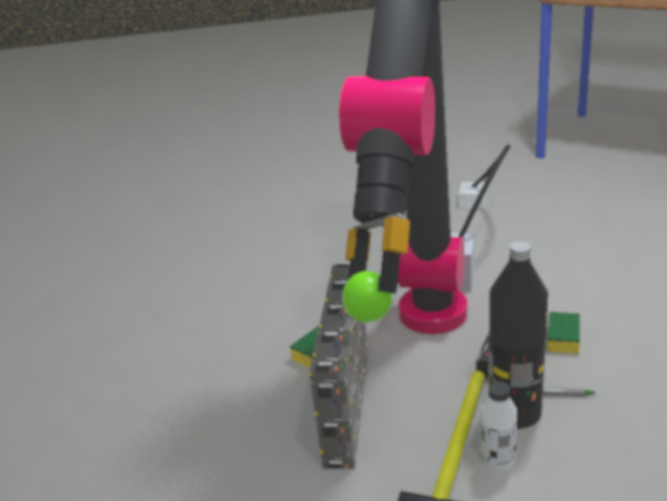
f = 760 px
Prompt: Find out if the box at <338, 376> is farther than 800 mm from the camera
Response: Yes

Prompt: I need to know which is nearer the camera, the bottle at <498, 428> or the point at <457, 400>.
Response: bottle at <498, 428>

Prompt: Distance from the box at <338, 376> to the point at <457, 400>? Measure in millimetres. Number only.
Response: 293

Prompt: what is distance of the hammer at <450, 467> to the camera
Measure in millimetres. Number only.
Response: 1104

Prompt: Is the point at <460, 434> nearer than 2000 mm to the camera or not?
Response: Yes

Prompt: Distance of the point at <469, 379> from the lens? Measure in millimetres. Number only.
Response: 1285

